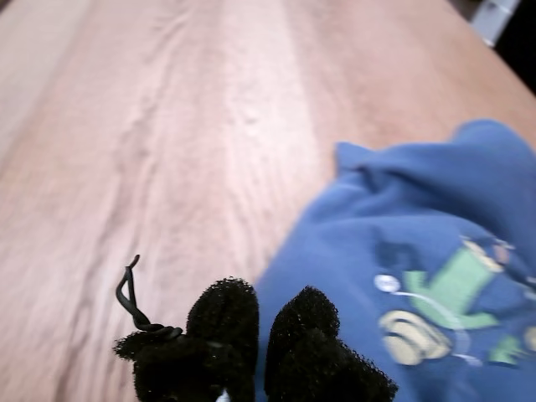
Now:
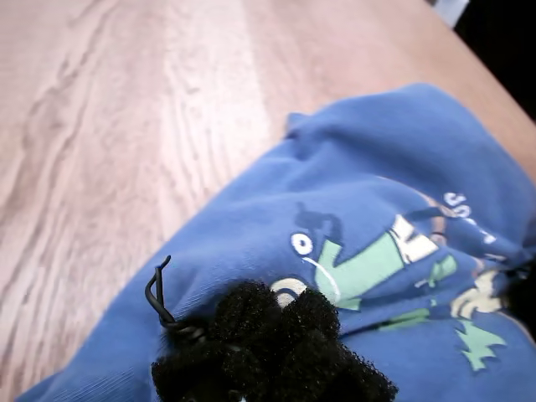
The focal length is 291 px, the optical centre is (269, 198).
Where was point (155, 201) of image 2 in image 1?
[225, 220]
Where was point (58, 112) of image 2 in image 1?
[143, 141]
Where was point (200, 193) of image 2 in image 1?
[261, 215]
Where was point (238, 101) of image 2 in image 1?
[290, 130]
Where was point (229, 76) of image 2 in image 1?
[282, 107]
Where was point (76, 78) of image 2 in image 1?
[155, 111]
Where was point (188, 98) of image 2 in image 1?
[247, 128]
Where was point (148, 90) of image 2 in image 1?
[214, 121]
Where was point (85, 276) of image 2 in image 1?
[173, 283]
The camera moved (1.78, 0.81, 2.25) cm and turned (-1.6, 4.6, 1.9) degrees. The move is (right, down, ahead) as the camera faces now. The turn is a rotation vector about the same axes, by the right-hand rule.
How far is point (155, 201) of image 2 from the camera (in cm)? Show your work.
Same point in image 1: (225, 220)
Lens distortion: small
Without the rotation = (225, 220) rotated by (1.6, -4.6, -1.9) degrees = (201, 214)
Disparity in x = 201 - 155 = 46 px
Pixels from centre = 201 - 269 = -68 px
Depth = (focal length * move right - pixels from centre * move ahead) / disparity = (291 * 1.78 - (-68) * 2.25) / 46 = (517.98 - (-153)) / 46 = 670.98 / 46 = 14.6 cm
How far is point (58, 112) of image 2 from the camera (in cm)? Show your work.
Same point in image 1: (143, 141)
Lens distortion: small
Without the rotation = (143, 141) rotated by (1.6, -4.6, -1.9) degrees = (111, 135)
Disparity in x = 111 - 58 = 53 px
Pixels from centre = 111 - 269 = -158 px
Depth = (focal length * move right - pixels from centre * move ahead) / disparity = (291 * 1.78 - (-158) * 2.25) / 53 = (517.98 - (-355.5)) / 53 = 873.48 / 53 = 16.5 cm
